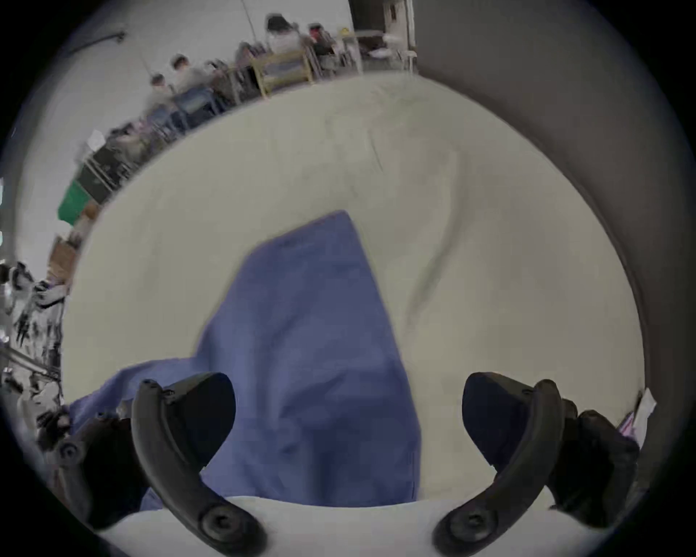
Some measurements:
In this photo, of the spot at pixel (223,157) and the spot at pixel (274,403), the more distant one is the spot at pixel (223,157).
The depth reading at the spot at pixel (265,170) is 29.7 cm.
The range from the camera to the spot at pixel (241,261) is 22.0 cm.
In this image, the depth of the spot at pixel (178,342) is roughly 18.6 cm.
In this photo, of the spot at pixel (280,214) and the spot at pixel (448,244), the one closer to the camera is the spot at pixel (448,244).
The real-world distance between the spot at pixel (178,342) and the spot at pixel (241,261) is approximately 12.9 cm.
